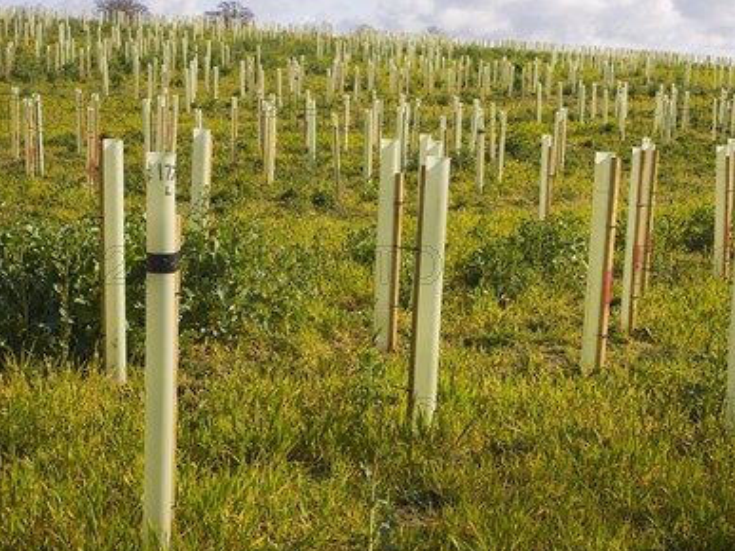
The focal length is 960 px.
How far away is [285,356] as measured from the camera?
6.04 metres

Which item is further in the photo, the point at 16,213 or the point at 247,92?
the point at 247,92

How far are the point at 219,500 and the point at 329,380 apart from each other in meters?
1.66

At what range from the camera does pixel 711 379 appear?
5103 mm

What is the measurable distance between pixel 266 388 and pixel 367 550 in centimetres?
204

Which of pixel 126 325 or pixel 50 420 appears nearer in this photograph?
pixel 50 420

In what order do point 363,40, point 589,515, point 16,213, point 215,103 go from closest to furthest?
point 589,515 → point 16,213 → point 215,103 → point 363,40

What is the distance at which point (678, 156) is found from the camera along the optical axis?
67.1 feet

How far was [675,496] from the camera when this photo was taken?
380cm

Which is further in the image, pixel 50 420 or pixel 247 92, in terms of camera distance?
pixel 247 92

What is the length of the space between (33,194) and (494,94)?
20.6m

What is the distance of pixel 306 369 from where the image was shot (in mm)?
5578

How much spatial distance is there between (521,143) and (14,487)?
17.2 metres

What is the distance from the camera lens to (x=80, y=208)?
1235 centimetres

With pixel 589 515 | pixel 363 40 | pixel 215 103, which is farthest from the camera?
pixel 363 40

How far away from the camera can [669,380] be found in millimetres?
5474

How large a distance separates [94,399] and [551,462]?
2.28 meters

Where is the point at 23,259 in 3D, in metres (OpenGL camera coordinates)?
(-2.09, 0.10, -6.05)

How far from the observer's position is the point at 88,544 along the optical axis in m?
3.29

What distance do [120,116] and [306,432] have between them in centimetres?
1941

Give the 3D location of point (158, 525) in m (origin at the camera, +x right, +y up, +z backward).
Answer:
(-0.69, -0.82, -3.21)

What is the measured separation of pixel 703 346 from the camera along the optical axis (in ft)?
20.8

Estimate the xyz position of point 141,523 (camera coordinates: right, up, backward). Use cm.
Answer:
(-78, -86, -338)
